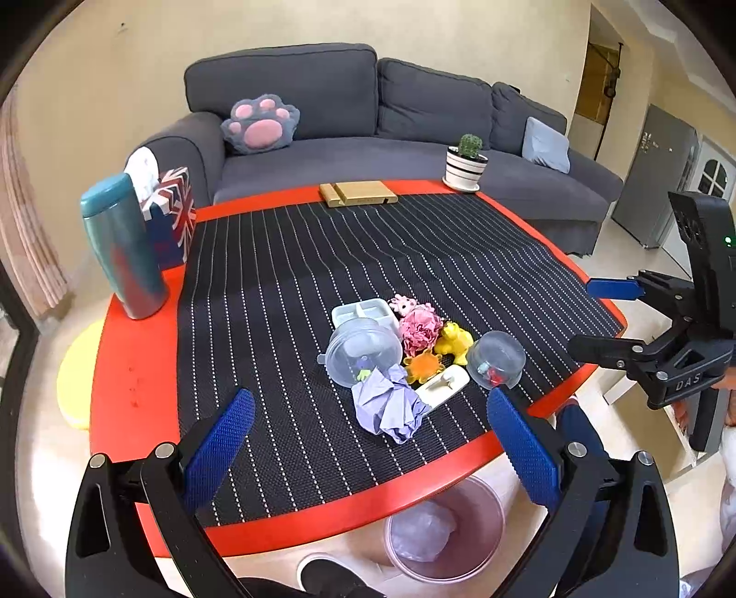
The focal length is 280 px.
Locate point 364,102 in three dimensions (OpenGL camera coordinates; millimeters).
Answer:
(-27, 888, -967)

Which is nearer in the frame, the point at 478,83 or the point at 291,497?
the point at 291,497

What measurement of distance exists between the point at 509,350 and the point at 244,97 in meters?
1.128

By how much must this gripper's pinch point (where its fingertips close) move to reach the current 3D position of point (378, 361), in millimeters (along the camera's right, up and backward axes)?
(6, -6, -95)

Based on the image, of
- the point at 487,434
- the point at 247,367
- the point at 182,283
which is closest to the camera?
the point at 487,434

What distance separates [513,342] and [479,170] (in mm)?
452

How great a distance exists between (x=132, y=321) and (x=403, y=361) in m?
0.311

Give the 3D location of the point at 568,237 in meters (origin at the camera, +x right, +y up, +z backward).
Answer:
(1.105, 0.416, -1.261)

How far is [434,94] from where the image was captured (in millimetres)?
989

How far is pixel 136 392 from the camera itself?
19.2cm

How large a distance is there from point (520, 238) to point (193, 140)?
73.1 cm

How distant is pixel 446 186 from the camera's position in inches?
23.43

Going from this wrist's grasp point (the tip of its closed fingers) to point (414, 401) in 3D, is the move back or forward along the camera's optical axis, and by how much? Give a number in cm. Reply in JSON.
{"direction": "forward", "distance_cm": 5.1}

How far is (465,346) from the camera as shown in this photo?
24.9cm

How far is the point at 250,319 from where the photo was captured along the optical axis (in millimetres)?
269

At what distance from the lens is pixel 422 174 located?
734 mm

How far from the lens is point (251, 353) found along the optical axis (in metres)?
0.243

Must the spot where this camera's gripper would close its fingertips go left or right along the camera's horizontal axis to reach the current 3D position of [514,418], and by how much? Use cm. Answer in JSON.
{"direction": "right", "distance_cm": 5.0}

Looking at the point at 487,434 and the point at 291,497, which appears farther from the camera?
the point at 487,434

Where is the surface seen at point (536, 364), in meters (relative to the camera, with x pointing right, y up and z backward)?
(0.177, -0.056, -0.263)

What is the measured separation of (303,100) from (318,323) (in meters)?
1.017

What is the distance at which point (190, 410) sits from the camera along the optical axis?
0.637 ft

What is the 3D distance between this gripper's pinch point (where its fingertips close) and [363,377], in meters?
0.101

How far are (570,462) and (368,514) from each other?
152 millimetres

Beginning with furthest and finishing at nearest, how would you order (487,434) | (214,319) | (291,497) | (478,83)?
(478,83) → (214,319) → (487,434) → (291,497)

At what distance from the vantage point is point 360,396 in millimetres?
190

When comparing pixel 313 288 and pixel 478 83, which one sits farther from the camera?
pixel 478 83
